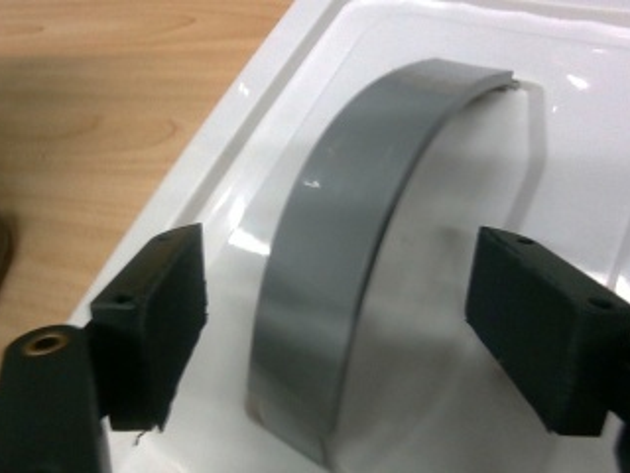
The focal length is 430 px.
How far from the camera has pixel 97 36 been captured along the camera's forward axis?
0.215 m

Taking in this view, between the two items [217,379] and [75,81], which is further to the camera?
[75,81]

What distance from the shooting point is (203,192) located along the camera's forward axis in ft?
0.520

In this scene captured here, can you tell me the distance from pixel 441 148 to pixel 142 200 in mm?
111

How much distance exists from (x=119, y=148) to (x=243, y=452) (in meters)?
0.131

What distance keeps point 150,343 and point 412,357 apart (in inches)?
2.98

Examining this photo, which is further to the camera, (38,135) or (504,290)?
(38,135)

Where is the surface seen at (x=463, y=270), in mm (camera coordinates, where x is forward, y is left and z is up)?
(113, -38, -9)

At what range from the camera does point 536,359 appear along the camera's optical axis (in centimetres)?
7.5

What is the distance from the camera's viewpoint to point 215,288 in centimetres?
14.1

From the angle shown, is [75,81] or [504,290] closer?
[504,290]

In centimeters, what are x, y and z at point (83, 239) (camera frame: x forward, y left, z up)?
(16.2, 9.0, -0.1)

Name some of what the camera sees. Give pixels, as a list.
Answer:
- curved grey handle (351, 257)

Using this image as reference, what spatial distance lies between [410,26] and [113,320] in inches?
6.23

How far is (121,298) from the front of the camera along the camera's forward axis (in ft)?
0.220

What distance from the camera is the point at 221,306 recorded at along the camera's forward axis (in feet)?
0.451

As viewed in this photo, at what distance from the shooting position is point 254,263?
142 millimetres

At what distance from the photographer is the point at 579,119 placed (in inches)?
5.39
